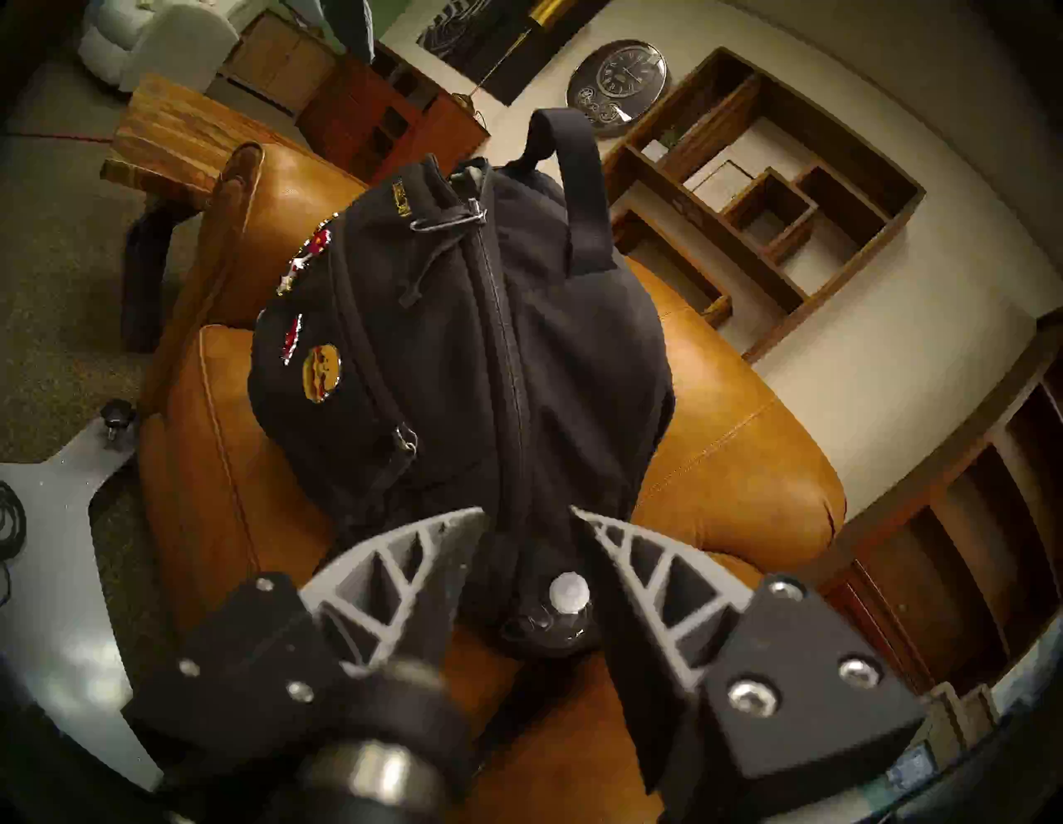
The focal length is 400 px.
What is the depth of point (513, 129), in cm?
237.7
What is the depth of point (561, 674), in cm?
37.0
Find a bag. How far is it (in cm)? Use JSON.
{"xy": [459, 347], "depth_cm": 17.0}
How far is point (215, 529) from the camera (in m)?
0.33
